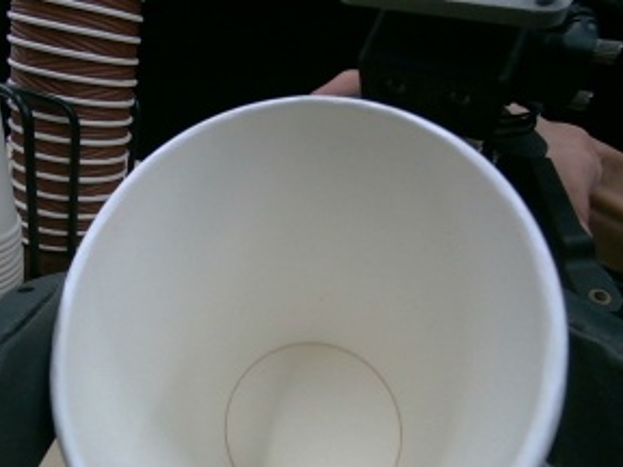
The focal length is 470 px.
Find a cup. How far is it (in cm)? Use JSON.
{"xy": [312, 325], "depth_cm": 12.6}
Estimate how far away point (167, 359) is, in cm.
9.9
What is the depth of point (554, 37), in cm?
14.3
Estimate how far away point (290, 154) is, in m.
0.093
